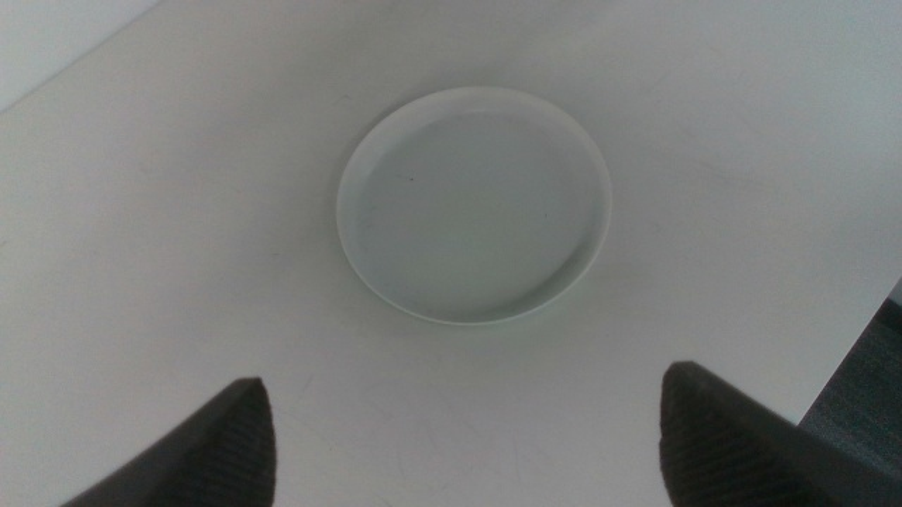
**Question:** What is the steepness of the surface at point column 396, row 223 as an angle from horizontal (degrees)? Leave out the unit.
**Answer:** 2

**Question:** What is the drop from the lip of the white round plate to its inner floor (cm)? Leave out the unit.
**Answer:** 1

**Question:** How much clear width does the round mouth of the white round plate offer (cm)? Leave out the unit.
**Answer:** 18

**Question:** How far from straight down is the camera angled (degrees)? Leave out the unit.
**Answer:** 29

